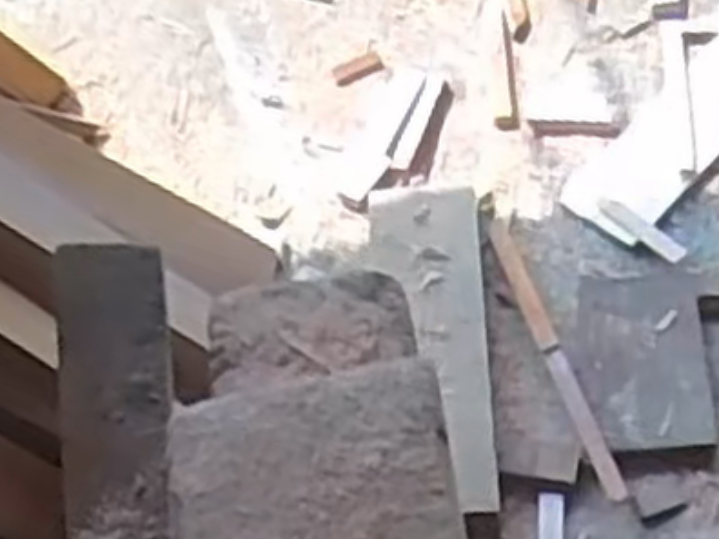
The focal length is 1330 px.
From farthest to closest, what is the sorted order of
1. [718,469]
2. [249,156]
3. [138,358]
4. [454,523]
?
[249,156]
[718,469]
[138,358]
[454,523]

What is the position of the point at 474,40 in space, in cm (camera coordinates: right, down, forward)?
(14.6, -28.9, 166.5)

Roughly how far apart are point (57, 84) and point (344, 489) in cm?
111.3

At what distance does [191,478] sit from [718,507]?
2.621ft

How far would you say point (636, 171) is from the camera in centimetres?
152.8

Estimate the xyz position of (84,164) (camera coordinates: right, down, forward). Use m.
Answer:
(-0.260, -0.102, 1.305)

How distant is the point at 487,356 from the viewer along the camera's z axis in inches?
53.77

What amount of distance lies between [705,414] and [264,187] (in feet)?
1.903

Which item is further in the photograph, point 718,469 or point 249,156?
point 249,156

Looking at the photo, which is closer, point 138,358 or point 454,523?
point 454,523

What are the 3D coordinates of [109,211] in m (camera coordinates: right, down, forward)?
(-0.237, -0.057, 1.311)

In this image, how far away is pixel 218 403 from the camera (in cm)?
68.6

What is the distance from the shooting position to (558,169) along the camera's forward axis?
5.081ft

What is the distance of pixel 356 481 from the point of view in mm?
654

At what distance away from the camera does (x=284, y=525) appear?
25.46 inches

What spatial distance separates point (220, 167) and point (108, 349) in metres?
0.883

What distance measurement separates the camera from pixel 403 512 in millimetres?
644

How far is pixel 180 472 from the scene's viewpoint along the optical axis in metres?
0.679

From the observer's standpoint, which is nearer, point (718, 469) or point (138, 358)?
point (138, 358)

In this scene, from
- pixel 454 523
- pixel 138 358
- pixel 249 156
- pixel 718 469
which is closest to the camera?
pixel 454 523

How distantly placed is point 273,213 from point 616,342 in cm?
43.2

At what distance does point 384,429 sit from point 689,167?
0.956 meters

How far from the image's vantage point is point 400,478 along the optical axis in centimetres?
65.1
